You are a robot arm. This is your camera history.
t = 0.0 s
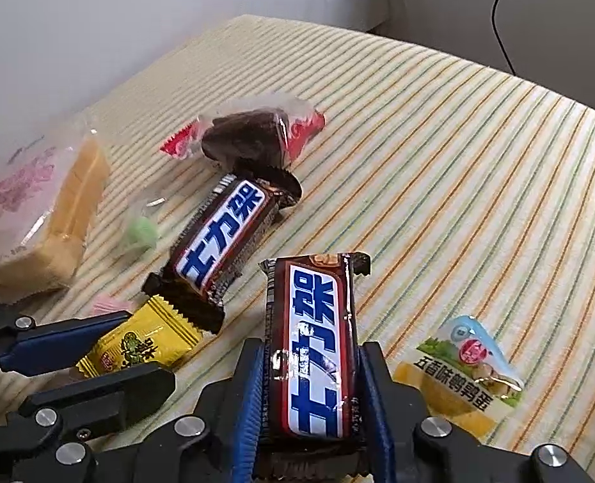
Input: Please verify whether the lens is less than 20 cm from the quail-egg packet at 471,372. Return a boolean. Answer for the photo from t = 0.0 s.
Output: True
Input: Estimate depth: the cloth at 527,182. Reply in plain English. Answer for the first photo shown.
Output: It's roughly 16.3 cm from the lens.
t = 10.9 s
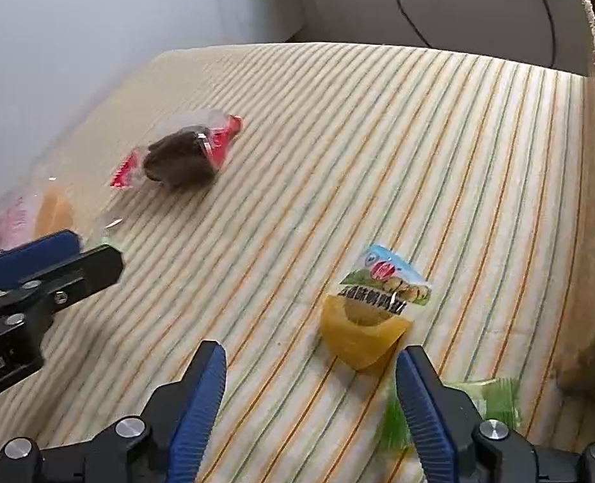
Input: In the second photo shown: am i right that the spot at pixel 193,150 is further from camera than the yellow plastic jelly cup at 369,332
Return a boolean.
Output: True
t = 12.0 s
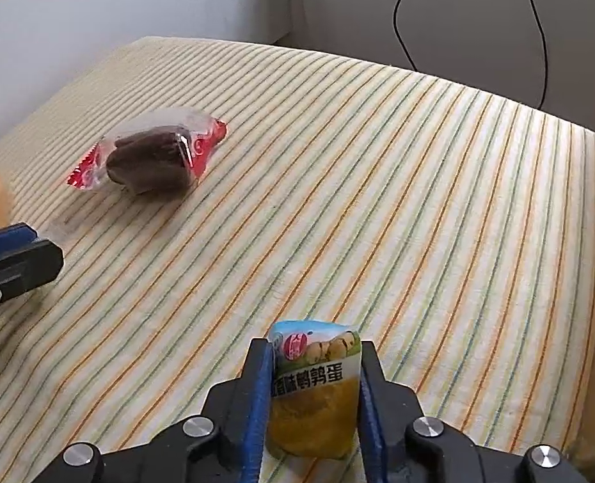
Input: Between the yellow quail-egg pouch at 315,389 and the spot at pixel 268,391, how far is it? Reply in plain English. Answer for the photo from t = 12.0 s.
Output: 1.4 cm
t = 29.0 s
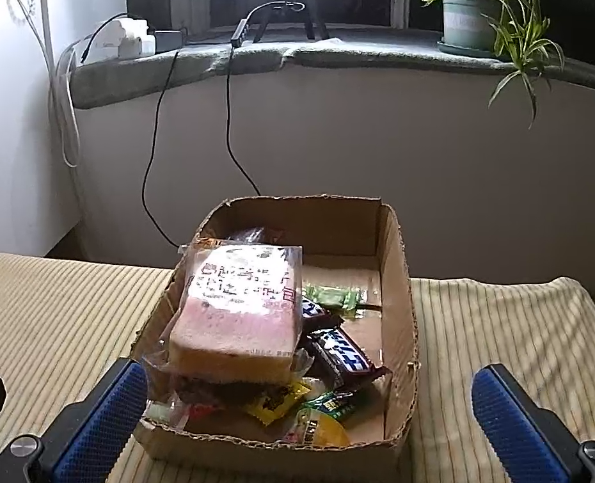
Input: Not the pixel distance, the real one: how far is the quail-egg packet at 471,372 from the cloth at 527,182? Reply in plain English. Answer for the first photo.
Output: Looks like 10.6 cm.
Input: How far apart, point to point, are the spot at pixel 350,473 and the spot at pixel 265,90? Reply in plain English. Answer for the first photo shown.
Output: About 23.2 cm.
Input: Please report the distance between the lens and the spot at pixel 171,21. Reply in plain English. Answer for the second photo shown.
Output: It's about 43.1 cm away.
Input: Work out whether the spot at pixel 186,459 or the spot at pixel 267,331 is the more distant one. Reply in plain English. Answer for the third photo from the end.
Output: It's the spot at pixel 267,331.
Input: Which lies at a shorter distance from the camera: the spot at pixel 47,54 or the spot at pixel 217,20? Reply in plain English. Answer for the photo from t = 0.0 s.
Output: Looks like the spot at pixel 47,54.
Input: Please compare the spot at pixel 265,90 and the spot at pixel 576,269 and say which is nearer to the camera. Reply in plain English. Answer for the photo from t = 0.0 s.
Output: The spot at pixel 576,269, by the look of it.
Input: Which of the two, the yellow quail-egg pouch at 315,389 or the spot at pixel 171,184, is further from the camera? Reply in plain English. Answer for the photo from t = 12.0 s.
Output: Farther: the spot at pixel 171,184
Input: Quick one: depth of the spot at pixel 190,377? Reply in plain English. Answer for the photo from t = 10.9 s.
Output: Somewhere near 9.6 cm.
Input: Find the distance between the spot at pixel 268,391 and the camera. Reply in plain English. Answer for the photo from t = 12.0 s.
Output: It's roughly 9.5 cm from the lens.
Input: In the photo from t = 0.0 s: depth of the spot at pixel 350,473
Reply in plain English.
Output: The spot at pixel 350,473 sits about 9.6 cm away.
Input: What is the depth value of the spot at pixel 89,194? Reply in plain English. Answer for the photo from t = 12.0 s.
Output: Depth: 19.8 cm.
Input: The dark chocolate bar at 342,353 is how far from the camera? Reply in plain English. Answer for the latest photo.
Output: 26.6 cm or so.
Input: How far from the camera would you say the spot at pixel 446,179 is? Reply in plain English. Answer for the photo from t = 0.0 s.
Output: 17.3 cm.
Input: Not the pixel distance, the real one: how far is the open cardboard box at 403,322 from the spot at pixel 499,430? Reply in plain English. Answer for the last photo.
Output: The distance is about 17.6 cm.
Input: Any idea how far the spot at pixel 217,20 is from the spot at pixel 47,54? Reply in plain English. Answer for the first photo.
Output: ~19.5 cm
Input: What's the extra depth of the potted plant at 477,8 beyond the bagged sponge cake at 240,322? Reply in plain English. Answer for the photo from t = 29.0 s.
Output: Around 25.2 cm deeper.
